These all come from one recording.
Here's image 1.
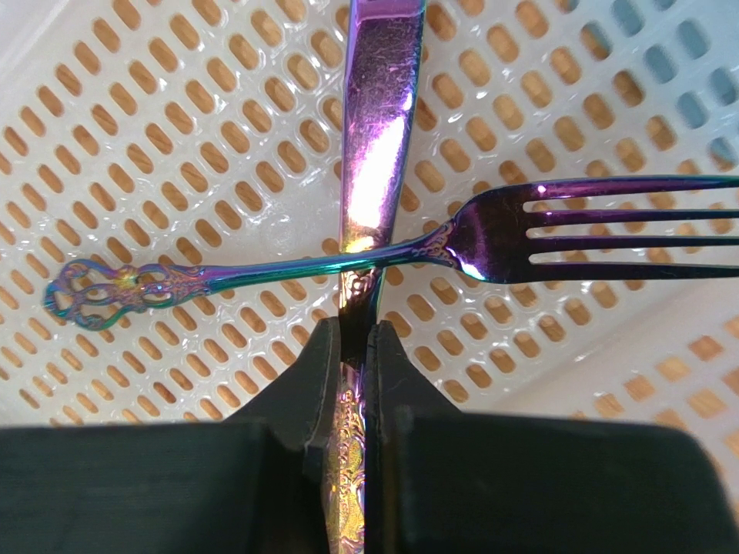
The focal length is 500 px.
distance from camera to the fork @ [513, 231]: 0.137 m
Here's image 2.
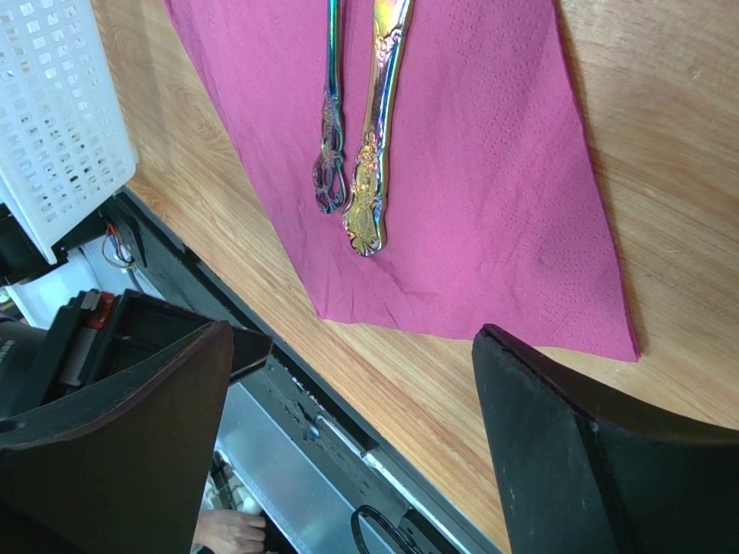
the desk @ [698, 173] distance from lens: 0.125 m
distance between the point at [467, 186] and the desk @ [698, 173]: 0.072 m
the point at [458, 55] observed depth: 0.156 m
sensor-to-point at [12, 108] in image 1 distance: 0.152 m
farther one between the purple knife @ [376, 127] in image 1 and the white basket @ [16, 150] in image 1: The white basket
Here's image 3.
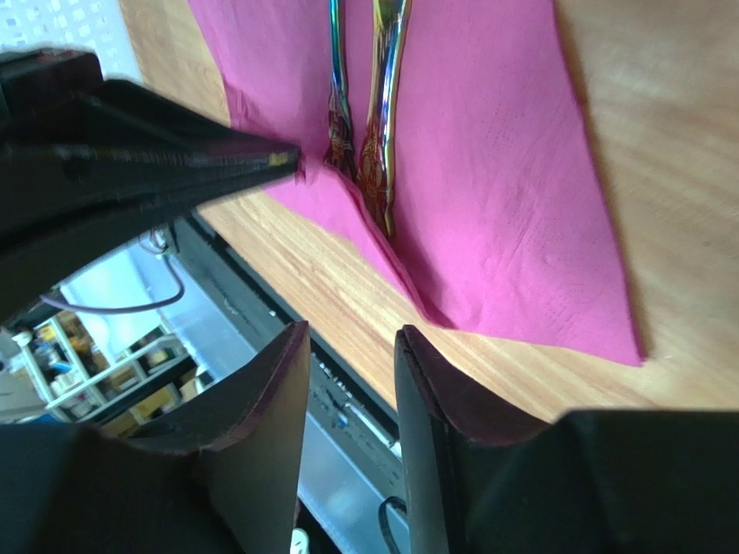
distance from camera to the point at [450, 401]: 0.087 m
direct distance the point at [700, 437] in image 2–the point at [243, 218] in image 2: 0.311 m
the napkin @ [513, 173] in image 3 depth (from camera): 0.159 m
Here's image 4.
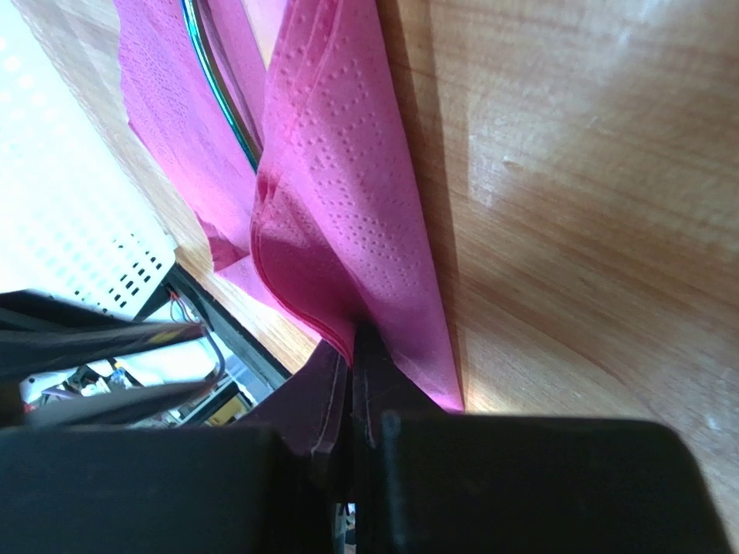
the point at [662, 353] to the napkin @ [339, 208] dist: 0.061 m
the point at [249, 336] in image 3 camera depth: 0.544 m
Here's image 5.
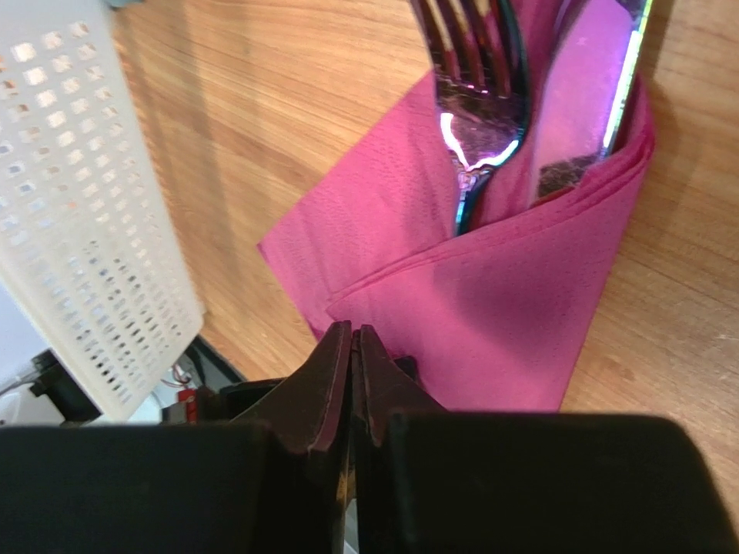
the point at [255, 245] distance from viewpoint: 0.273 m
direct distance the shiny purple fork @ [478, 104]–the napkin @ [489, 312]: 0.066 m
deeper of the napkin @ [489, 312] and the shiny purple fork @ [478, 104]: The napkin
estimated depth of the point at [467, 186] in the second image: 0.180 m
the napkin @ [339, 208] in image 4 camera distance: 0.100 m
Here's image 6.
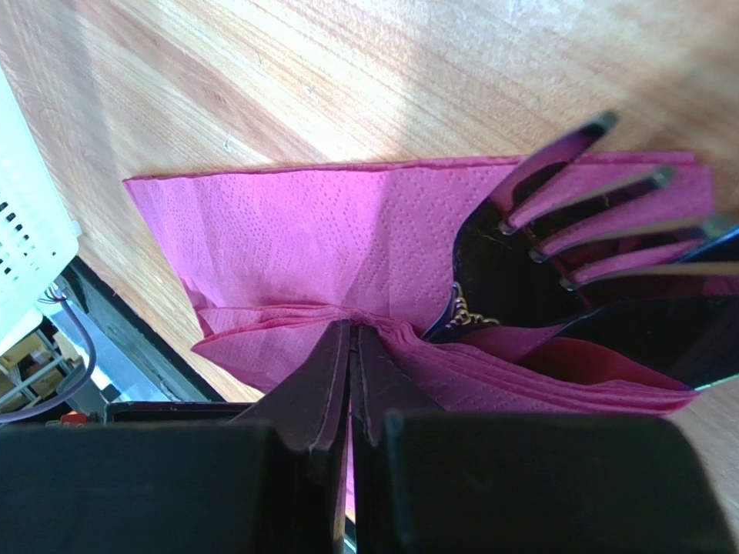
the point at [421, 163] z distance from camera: 0.096 m
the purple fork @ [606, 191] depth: 0.074 m
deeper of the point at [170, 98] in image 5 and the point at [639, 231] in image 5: The point at [170, 98] in image 5
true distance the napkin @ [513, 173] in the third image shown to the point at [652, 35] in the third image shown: 0.055 m
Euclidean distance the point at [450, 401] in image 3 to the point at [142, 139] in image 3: 0.152 m
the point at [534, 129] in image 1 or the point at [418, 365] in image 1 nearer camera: The point at [534, 129] in image 1
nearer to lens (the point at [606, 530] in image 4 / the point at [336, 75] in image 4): The point at [606, 530] in image 4
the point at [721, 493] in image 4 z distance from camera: 0.086 m
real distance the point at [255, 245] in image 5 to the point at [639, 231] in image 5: 0.201 m
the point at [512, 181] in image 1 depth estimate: 0.149 m
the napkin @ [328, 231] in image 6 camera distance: 0.126 m
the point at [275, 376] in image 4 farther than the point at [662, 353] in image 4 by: 0.386 m
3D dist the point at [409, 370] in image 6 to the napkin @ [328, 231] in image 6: 0.040 m
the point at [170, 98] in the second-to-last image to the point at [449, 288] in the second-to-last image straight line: 0.179 m
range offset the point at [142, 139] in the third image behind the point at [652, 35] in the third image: 0.068 m
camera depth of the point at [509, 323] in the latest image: 0.099 m
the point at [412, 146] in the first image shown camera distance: 0.148 m
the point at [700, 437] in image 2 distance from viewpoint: 0.063 m
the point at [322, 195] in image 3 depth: 0.241 m
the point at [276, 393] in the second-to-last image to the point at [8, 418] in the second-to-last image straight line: 0.499 m
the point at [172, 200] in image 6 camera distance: 0.176 m
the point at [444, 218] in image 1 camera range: 0.154 m
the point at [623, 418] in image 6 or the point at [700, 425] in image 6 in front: The point at [623, 418] in image 6
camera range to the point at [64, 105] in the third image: 0.166 m
